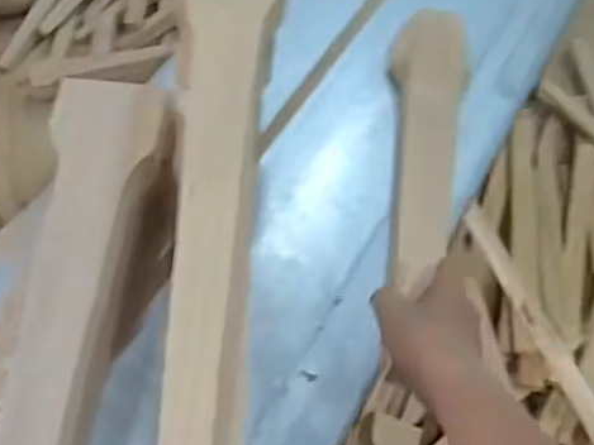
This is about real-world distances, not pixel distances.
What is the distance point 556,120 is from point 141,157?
4.964 feet

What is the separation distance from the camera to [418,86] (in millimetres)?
785

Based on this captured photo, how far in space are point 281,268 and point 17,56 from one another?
1513mm

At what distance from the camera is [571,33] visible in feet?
6.68

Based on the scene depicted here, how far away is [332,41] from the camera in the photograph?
2.912ft

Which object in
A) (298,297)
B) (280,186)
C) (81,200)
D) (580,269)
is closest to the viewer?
(81,200)

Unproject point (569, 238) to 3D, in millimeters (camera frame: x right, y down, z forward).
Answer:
(581, 34, 1702)

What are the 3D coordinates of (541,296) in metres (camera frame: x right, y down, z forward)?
(0.499, 0.152, 1.624)

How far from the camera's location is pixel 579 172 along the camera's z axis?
1.82 meters

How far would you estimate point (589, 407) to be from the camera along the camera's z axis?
4.644ft

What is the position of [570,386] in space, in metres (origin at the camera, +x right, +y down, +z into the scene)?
(0.490, 0.295, 1.432)

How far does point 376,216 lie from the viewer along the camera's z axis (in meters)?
0.78

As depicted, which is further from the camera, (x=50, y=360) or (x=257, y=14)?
(x=257, y=14)

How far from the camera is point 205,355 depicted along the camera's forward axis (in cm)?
53.2

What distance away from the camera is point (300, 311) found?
0.70 meters

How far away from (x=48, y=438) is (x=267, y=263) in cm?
28.2

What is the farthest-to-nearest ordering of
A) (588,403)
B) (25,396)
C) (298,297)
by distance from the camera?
1. (588,403)
2. (298,297)
3. (25,396)

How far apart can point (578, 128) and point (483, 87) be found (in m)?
1.11

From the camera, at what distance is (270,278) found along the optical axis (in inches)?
28.32

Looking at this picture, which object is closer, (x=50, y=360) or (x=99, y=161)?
(x=50, y=360)

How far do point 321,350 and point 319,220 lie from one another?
150 millimetres

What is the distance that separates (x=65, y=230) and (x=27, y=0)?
1791 millimetres
